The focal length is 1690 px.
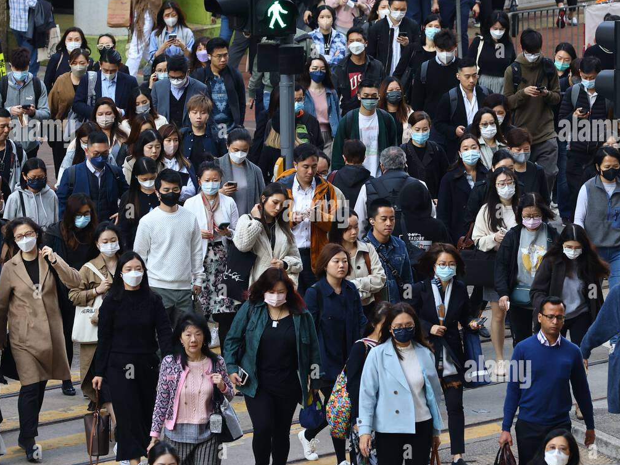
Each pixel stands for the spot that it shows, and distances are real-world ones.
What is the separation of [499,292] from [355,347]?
8.06 ft

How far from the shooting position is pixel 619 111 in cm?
1171

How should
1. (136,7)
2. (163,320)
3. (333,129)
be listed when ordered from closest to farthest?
(163,320) < (333,129) < (136,7)

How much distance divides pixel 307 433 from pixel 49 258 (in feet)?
7.70

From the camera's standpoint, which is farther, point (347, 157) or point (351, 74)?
point (351, 74)

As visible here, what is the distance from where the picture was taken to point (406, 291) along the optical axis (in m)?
12.6

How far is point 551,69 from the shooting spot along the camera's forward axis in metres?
17.5

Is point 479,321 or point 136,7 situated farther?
point 136,7

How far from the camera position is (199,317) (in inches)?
435

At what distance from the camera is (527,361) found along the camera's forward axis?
36.3 ft

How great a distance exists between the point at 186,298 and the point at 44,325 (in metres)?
1.21

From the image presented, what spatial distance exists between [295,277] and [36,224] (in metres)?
2.06

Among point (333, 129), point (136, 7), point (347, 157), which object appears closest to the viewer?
point (347, 157)

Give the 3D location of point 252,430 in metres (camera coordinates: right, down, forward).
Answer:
(-0.44, 1.52, 12.92)

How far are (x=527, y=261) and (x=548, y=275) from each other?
0.44 metres

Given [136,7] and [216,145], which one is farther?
[136,7]

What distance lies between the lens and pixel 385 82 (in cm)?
1654

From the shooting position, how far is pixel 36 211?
46.3 ft

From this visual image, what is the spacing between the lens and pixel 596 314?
13185 millimetres

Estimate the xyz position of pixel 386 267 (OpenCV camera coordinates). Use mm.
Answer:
(584, 266, 12872)

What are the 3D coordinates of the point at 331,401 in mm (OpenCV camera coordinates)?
(145, 1137, 11307)

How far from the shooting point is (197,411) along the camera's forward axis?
1094cm

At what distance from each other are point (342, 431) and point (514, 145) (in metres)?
4.36
